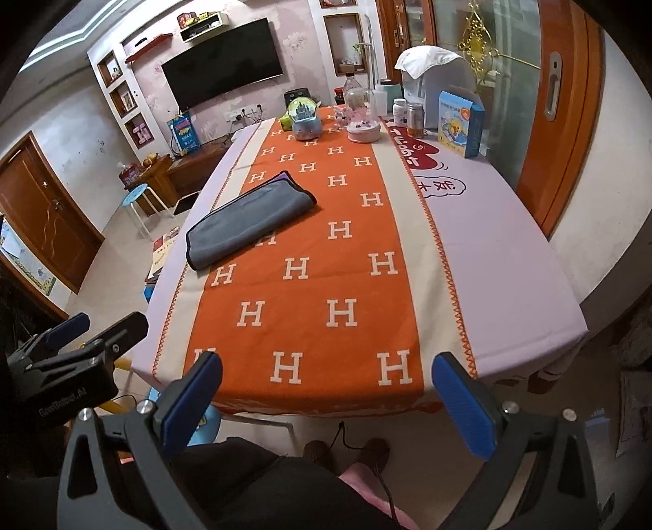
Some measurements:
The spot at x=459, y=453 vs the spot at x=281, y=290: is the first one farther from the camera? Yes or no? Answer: Yes.
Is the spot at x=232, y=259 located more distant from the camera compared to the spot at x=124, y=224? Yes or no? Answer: No.
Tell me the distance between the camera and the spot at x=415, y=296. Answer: Maybe 0.361 m.
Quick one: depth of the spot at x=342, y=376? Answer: About 0.314 m from the camera.
